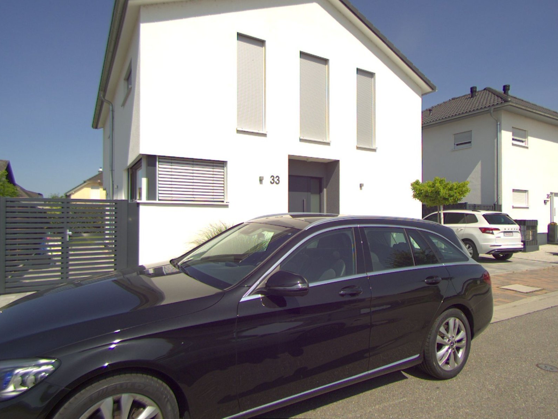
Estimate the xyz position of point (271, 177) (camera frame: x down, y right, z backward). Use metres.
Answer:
(-0.78, -0.21, -8.66)

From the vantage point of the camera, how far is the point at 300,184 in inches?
395

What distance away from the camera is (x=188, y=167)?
25.7 ft

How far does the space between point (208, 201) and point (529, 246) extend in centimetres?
1387

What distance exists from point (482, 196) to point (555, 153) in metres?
5.93

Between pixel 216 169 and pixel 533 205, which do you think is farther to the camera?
pixel 533 205

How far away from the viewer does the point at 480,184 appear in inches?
608

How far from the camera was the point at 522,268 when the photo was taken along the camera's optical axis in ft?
30.6

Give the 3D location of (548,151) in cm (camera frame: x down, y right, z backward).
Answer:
(-275, 1339, -1717)

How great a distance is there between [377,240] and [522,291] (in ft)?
13.1

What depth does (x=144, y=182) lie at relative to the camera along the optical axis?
24.3ft

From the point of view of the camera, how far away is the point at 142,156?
742cm

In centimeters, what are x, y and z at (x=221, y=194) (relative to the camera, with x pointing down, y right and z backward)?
(-34, -135, -810)

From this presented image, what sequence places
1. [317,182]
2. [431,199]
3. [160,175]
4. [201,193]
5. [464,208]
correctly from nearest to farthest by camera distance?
[160,175] → [201,193] → [431,199] → [317,182] → [464,208]

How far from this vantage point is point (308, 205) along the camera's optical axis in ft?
33.4

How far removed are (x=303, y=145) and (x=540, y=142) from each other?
1423cm

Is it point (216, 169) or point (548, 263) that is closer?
point (216, 169)

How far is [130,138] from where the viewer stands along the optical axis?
7.83 m

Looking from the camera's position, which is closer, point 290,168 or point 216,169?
point 216,169

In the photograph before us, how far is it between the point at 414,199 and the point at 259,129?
6188 mm

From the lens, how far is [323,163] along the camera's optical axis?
33.9 ft

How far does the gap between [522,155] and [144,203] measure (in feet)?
54.6

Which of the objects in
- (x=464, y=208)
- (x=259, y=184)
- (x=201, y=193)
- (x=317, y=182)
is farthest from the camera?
(x=464, y=208)
